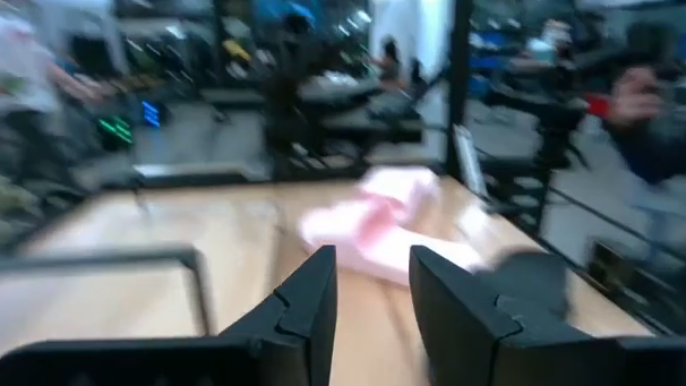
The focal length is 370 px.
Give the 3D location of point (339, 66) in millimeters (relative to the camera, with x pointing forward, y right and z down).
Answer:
(644, -7, -223)

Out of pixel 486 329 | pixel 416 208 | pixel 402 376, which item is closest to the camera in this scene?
pixel 486 329

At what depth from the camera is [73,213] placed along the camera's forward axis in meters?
0.571

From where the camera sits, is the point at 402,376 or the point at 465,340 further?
the point at 402,376

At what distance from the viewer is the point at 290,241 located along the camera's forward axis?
18.54 inches

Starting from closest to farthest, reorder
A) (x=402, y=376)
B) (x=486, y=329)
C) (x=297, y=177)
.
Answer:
(x=486, y=329), (x=402, y=376), (x=297, y=177)

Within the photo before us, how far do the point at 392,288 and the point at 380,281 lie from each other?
1.6cm

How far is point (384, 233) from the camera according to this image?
0.461 meters

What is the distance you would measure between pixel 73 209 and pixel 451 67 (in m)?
0.682

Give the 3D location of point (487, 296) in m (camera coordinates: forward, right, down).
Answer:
(0.072, 0.028, 0.020)

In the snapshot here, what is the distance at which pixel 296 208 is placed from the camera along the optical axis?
0.568m

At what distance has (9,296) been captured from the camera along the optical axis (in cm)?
37.4

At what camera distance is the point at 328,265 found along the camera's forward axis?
89 mm

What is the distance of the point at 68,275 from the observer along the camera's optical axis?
406 millimetres

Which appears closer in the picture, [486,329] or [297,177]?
[486,329]

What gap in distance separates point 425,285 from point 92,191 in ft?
2.420

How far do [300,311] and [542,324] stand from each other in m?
0.041

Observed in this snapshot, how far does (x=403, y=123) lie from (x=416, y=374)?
1.610ft

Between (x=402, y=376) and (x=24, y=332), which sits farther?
(x=24, y=332)

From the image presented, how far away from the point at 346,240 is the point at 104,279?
0.892ft

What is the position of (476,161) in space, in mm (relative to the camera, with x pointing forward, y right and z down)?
(610, 221, -53)

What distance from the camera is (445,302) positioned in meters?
0.077

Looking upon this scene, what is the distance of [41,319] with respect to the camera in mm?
335
